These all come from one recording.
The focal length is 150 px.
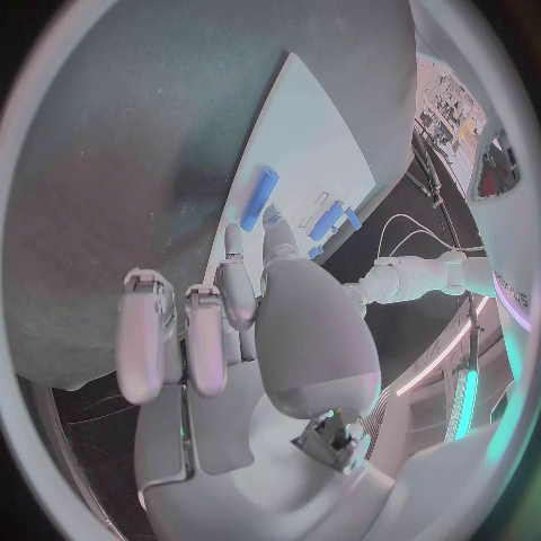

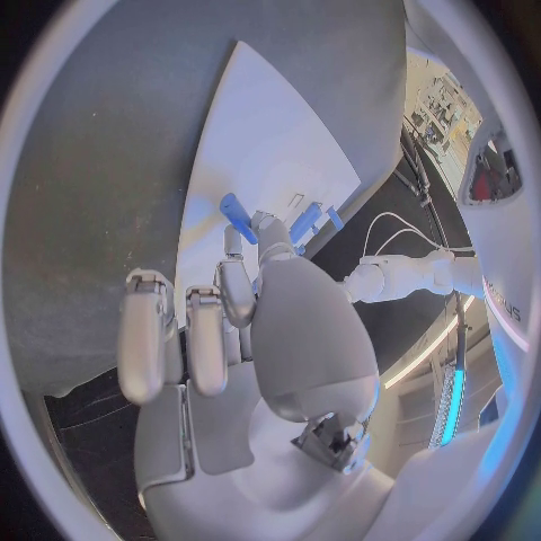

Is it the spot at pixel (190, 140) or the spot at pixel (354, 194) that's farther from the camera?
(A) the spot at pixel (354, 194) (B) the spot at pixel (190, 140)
A
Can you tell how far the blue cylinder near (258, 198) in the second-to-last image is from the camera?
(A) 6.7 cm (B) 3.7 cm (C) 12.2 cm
C
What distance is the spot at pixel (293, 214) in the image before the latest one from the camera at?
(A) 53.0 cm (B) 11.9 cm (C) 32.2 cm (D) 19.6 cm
D
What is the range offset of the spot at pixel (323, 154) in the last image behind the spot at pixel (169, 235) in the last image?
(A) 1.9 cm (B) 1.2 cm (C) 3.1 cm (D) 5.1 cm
C
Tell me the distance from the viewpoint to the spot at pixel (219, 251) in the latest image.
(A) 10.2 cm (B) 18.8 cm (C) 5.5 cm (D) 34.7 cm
B
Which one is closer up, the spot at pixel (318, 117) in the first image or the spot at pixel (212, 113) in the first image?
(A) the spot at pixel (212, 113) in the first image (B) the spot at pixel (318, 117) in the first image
A
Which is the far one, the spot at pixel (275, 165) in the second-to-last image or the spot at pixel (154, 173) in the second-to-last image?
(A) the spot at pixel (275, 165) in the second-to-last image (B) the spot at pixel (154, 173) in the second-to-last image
A
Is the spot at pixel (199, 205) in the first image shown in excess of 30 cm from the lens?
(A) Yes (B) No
B
